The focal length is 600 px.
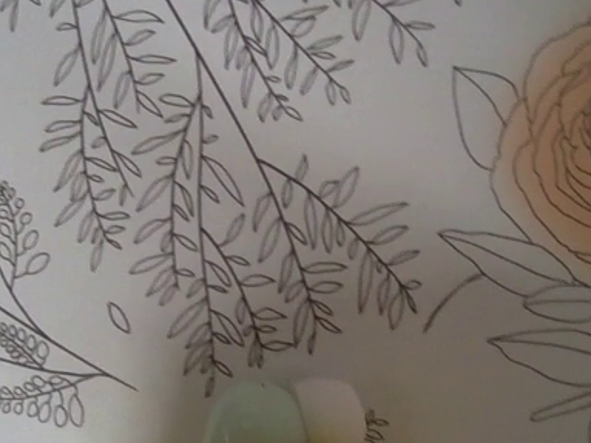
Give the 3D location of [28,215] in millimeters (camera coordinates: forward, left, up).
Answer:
(100, 46, 1)

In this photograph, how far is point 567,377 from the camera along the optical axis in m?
0.09

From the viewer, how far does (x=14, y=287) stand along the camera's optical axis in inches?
3.92

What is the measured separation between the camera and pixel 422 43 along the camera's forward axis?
0.10 meters

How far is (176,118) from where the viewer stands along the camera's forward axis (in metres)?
0.10

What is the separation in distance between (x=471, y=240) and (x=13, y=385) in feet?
0.26

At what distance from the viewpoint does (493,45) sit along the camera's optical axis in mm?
95

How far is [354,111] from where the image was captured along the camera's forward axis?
0.316 feet

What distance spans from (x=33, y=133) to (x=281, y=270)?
0.05 metres

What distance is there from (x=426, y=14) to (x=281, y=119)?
0.03m

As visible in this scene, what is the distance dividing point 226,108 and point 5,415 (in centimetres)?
6.5

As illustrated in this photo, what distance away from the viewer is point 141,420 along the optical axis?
96 mm

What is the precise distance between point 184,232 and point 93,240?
0.63 inches

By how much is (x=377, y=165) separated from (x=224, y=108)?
2.6cm

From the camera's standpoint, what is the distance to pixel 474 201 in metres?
0.09

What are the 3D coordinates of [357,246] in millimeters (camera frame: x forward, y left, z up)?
(95, -9, -4)

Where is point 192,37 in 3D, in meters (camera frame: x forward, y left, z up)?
(0.100, 0.017, 0.030)

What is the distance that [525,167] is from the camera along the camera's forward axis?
0.09m
